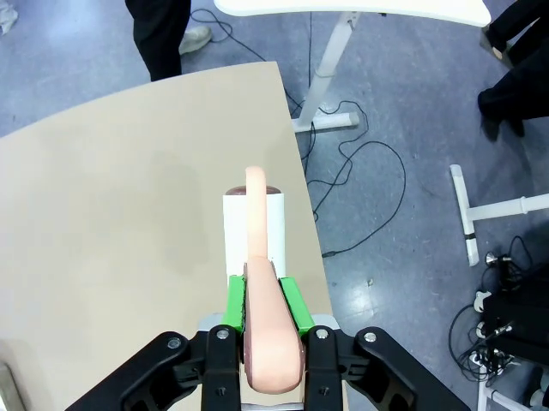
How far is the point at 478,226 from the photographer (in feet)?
4.04

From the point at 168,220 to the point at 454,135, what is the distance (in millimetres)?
1390

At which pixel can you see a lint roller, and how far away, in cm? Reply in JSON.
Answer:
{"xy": [254, 218], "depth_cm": 16.7}

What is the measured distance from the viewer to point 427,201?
1.23 m

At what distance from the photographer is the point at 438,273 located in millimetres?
1192

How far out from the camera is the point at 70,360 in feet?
1.10

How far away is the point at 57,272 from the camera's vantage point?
34.8 centimetres

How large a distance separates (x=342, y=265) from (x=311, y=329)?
3.634 feet

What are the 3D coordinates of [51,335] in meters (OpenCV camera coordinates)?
(-0.319, 0.177, 0.337)

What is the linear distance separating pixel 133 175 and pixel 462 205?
130.8 centimetres

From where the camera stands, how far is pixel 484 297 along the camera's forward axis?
3.682ft

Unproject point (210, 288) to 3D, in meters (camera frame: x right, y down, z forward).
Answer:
(-0.077, 0.093, 0.359)

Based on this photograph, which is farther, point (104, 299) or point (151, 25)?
point (151, 25)

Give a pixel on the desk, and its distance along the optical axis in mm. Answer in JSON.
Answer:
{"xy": [121, 197], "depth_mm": 365}

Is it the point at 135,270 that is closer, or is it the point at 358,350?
the point at 358,350

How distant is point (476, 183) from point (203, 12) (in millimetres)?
1575

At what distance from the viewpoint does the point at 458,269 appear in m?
1.20

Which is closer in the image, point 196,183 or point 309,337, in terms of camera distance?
point 309,337

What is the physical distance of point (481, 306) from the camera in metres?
1.12
